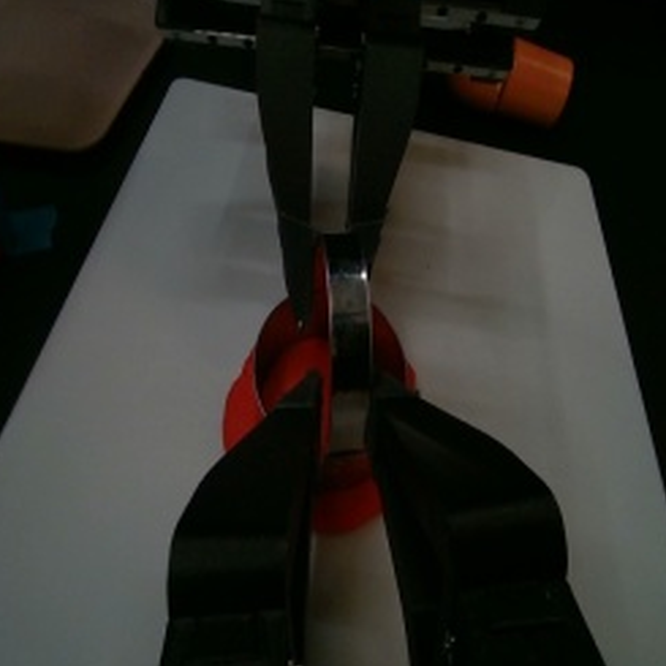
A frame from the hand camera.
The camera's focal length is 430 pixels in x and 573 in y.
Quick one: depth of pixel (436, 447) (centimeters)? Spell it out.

nine centimetres

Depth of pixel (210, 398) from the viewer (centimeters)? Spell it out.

sixteen centimetres

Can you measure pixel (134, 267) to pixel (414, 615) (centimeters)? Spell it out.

fifteen centimetres

